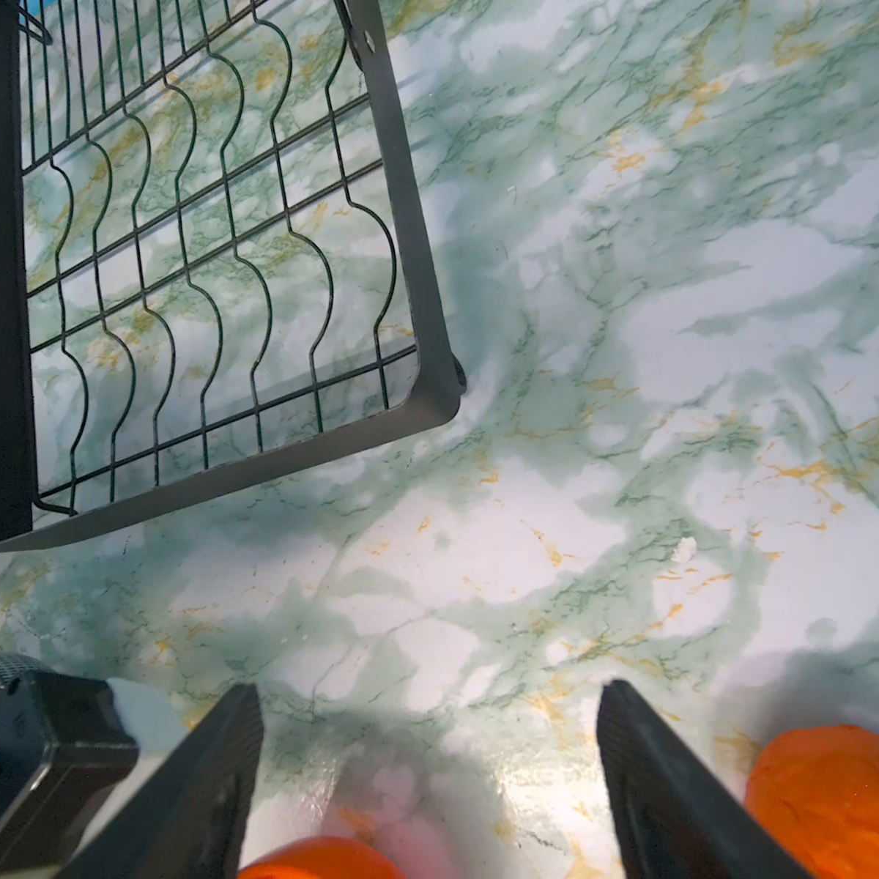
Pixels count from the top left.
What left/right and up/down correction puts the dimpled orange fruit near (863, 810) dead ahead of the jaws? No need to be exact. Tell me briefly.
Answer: About 5 inches right and 2 inches down.
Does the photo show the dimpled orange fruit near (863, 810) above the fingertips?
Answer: No.
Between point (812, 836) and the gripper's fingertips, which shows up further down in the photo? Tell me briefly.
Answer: In the photo, point (812, 836) appears further down.
